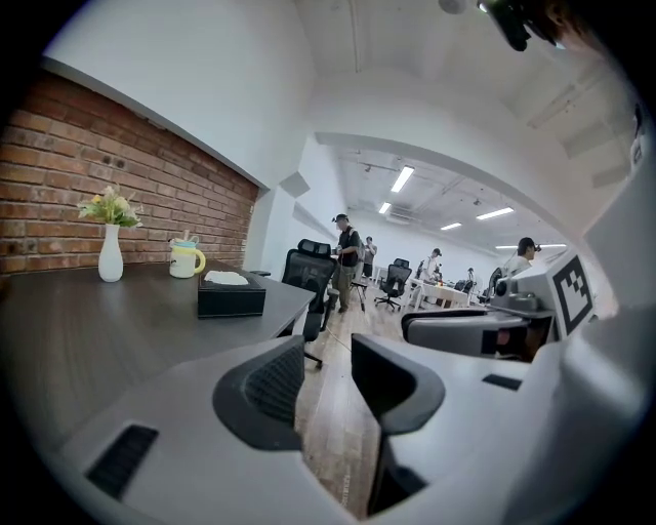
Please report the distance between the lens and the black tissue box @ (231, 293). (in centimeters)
40.3
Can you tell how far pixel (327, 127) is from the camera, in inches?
49.4
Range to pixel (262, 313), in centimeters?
50.1
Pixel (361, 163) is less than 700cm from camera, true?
yep
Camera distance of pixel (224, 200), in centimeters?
96.3
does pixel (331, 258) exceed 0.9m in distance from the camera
yep
